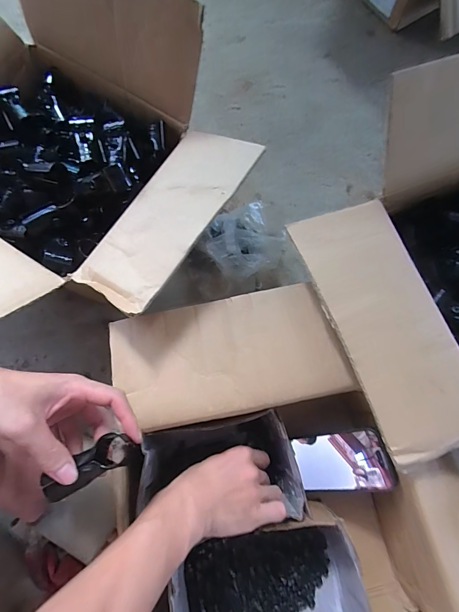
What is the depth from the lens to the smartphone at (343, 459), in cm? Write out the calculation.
Edge pixels: (299, 471), (390, 458)
Real size across the line of sight ≈ 11.7 cm
Apparent size = sqrt((390 - 299)^2 + (471 - 458)^2) = 92 px
Focal length ≈ 330 px
Distance = focal length * real size / apparent size = 330 * 11.7 / 92 = 42.0 cm
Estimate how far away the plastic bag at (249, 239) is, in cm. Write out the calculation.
Edge pixels: (209, 256), (283, 228)
Real size across the line of sight ≈ 12.1 cm
Apparent size = sqrt((283 - 209)^2 + (256 - 228)^2) = 79 px
Distance = focal length * real size / apparent size = 330 * 12.1 / 79 = 50.5 cm
